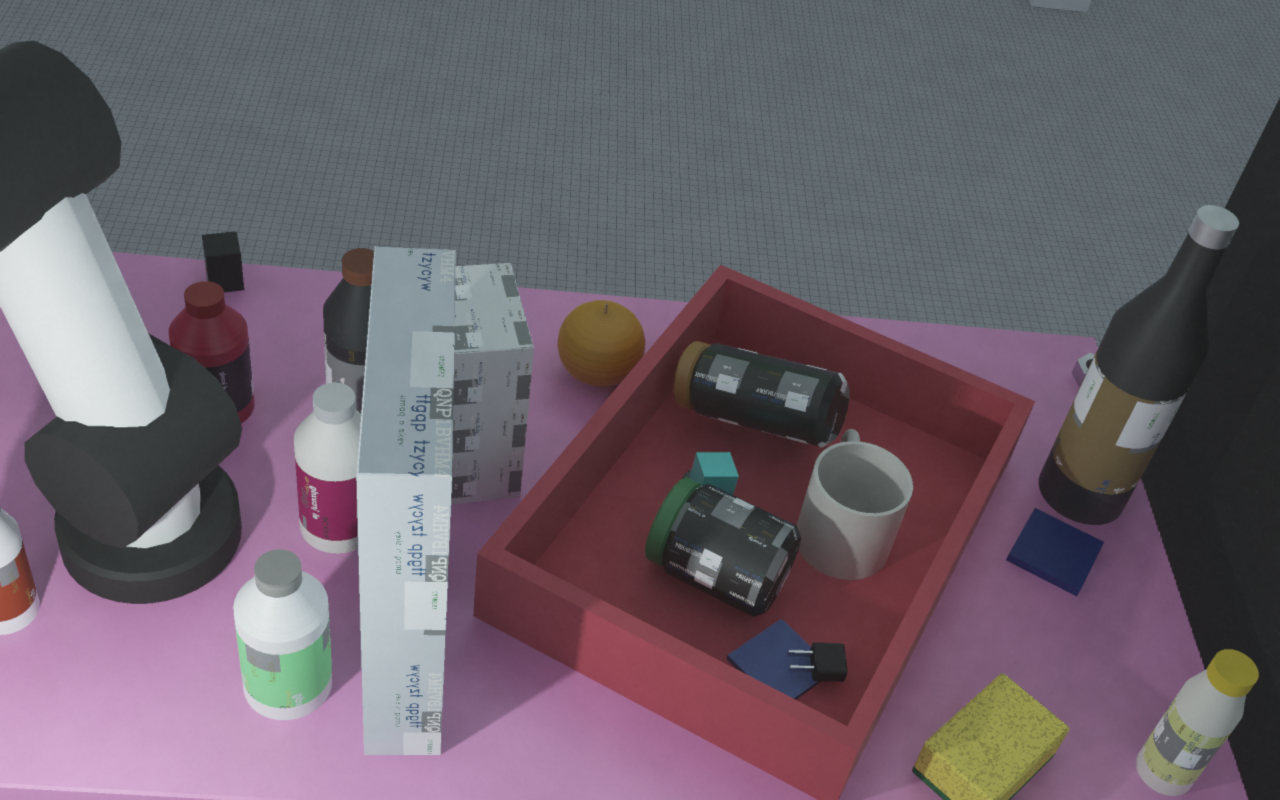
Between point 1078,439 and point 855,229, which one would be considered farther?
point 855,229

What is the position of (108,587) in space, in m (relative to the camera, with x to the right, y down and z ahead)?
(-0.385, 0.136, 1.058)

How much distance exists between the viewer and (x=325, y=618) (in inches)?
38.52

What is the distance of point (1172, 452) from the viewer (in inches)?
54.78

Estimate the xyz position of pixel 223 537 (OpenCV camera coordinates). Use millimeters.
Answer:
(-309, 102, 1085)

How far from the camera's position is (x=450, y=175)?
8.295 ft

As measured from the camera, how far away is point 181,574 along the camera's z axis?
3.486 feet

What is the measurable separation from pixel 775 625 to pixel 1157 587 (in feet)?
1.10

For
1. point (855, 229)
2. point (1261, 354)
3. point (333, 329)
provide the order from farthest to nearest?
1. point (855, 229)
2. point (1261, 354)
3. point (333, 329)

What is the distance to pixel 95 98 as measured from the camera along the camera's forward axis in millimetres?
913

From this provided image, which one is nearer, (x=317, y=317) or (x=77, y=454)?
(x=77, y=454)

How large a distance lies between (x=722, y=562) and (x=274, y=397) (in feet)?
1.37

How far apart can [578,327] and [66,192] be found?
460 millimetres

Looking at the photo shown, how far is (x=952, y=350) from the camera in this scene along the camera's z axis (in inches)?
54.50

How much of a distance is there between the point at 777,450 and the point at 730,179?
4.684 feet

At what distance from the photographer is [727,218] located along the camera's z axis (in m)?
2.54

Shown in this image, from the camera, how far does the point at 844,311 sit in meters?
2.40
